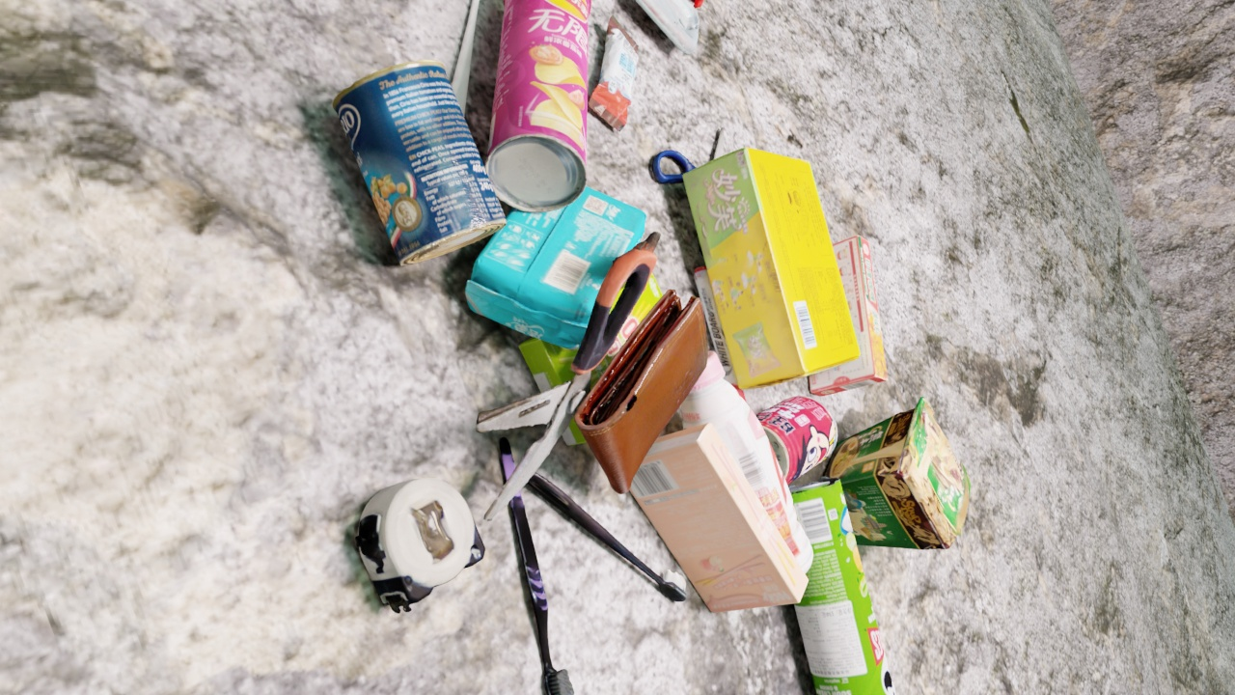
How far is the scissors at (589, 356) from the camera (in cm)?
59.3
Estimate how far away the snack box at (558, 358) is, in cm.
69.1
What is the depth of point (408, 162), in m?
0.53
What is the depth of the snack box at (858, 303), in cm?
92.5
